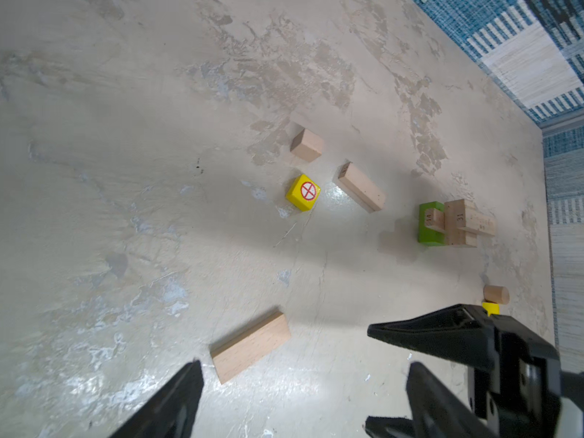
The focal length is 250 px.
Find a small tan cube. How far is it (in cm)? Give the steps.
Location: (306, 144)
Edge pixels: (300, 158), (315, 134)
Size in pixels = sqrt((315 - 300)^2 + (158 - 134)^2) = 28 px
True size: about 3.3 cm
Distance = focal length * true size / size in pixels = 250 * 3.3 / 28 = 29.5 cm
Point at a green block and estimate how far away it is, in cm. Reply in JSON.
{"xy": [429, 236], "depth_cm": 37.9}
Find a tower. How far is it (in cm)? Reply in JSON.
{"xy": [461, 223], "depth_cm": 31.2}
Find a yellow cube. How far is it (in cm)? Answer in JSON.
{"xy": [302, 192], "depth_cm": 28.0}
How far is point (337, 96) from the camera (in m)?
0.352
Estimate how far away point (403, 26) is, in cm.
45.5
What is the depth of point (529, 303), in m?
0.550
